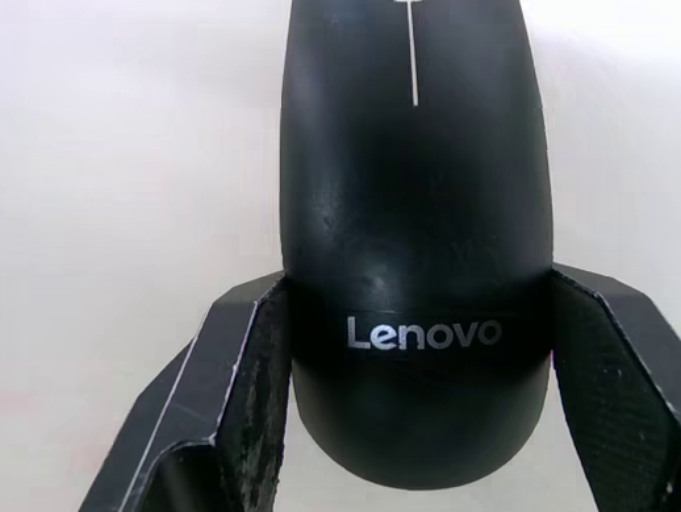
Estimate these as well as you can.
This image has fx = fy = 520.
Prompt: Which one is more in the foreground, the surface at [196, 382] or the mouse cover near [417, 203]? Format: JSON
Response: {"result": "surface at [196, 382]"}

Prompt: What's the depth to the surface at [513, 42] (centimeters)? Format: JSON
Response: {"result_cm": 9.7}

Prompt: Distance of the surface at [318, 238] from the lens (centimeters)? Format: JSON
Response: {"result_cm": 8.9}

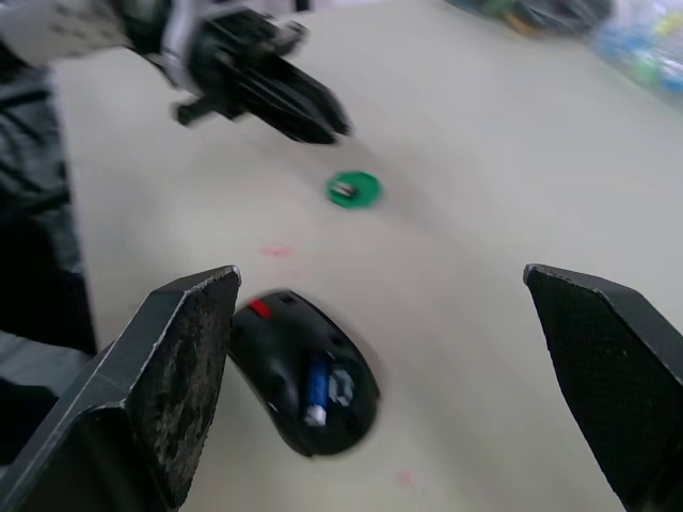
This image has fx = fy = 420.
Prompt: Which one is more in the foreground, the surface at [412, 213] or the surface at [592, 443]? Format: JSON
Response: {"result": "surface at [592, 443]"}

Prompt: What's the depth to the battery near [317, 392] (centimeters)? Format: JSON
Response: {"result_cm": 21.2}

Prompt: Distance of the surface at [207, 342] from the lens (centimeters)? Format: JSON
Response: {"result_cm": 8.0}

